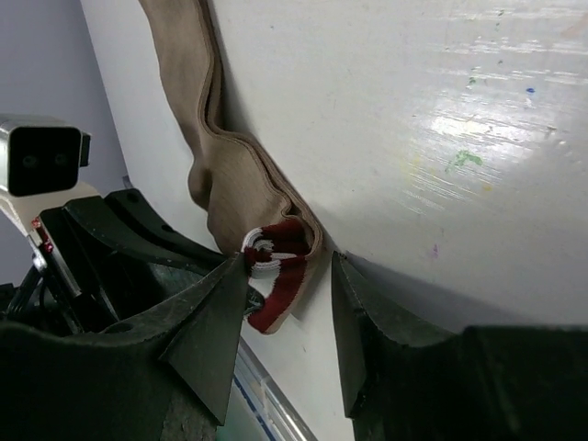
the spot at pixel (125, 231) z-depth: 8.0 in
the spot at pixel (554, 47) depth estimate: 2.6 in
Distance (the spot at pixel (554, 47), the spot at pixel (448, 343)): 2.5 in
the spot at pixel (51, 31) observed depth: 19.8 in
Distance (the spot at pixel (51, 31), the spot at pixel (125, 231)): 18.7 in
